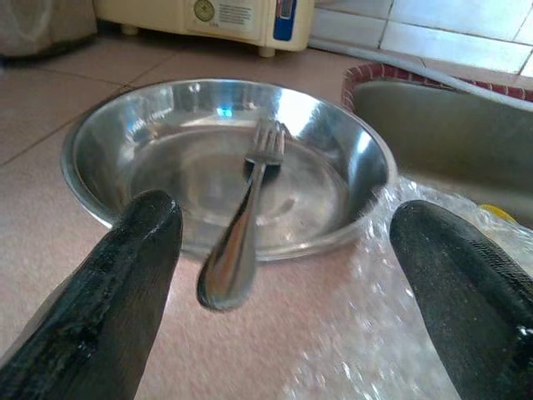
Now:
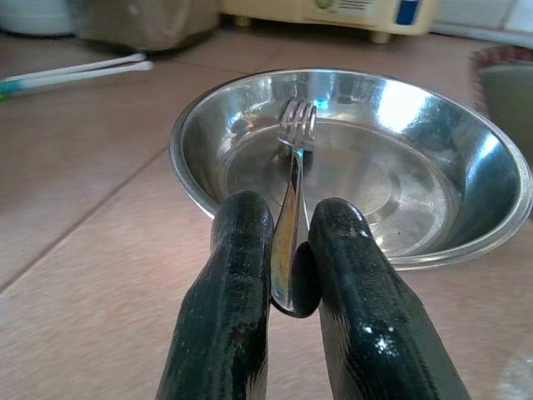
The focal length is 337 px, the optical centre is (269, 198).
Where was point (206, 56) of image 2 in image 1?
[78, 65]
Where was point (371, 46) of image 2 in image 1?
[258, 59]
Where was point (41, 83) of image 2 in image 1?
out of view
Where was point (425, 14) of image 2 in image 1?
[299, 31]
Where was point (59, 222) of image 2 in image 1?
out of view
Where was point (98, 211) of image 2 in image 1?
out of view
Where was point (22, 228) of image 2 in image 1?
out of view
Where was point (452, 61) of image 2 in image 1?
[331, 75]
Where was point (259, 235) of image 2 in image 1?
on the gripper
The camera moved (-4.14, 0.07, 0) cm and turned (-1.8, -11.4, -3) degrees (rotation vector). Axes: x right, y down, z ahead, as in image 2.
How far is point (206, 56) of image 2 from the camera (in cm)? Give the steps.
Match in image 1: (78, 65)
Lens distortion: small
Corrected for the turn = (78, 65) rotated by (1.8, 11.4, 3) degrees = (163, 57)
Parallax in x = 163 - 206 = -43 px
Pixels from centre = 163 - 269 = -106 px
Depth = (focal length * move right - pixels from centre * move ahead) / parallax = (337 * (-4.14) - (-106) * 0) / (-43) = (-1395.18 - 0) / (-43) = -1395.18 / (-43) = 32.4 cm
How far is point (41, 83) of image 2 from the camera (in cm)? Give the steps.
Match in image 1: out of view, so can't triangulate
Estimated depth ≈ 26.0 cm
